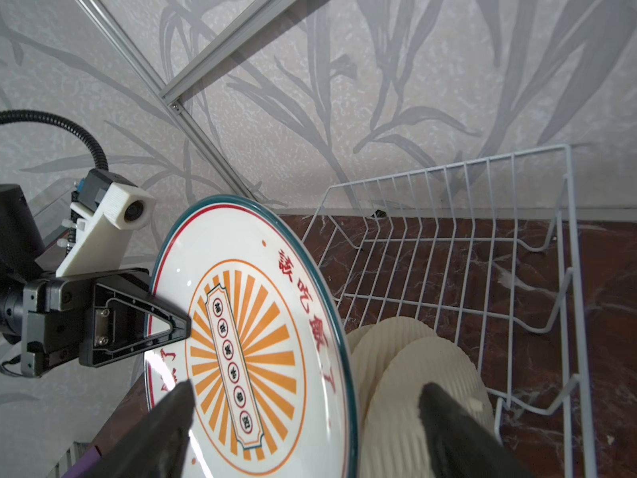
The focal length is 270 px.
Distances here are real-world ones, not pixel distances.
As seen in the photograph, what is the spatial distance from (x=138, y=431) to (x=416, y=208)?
545mm

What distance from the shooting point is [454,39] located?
33.6cm

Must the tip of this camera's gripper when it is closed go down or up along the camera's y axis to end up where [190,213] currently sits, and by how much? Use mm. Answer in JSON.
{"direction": "up", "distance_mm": 68}

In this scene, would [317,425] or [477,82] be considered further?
[477,82]

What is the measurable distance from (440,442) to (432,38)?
1.330 ft

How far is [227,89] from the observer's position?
1.905 ft

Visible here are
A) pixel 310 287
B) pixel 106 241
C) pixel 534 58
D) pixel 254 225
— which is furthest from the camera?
pixel 534 58

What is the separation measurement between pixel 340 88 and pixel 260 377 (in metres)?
0.43

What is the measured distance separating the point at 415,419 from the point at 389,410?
2.2cm

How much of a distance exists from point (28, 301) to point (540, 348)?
1.549 feet

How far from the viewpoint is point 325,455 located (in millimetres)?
124

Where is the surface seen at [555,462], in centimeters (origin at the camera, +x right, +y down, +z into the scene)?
(21.3, 18.7, 25.2)

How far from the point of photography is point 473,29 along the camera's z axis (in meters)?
0.32

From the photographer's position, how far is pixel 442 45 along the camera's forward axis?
347 millimetres

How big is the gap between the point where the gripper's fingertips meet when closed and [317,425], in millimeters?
49

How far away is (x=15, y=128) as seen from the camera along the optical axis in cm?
50.9

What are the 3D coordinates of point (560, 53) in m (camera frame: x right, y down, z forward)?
(0.259, -0.185, 0.304)

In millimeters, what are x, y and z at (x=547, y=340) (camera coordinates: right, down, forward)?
(252, 105, 310)

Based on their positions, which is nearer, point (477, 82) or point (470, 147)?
point (477, 82)

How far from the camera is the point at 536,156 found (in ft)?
1.27

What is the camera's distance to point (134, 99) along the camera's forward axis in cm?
64.9

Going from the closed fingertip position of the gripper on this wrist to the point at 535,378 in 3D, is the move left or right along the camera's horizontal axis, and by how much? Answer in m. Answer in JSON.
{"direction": "right", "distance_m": 0.232}

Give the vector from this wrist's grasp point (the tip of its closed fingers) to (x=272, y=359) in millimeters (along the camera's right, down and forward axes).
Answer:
(-22, 14, 59)

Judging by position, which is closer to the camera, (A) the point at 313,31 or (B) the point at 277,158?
(A) the point at 313,31

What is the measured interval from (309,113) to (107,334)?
45.9cm

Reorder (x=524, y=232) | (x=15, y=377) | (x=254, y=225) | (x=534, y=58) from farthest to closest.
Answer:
(x=15, y=377), (x=524, y=232), (x=534, y=58), (x=254, y=225)

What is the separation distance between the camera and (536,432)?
269 millimetres
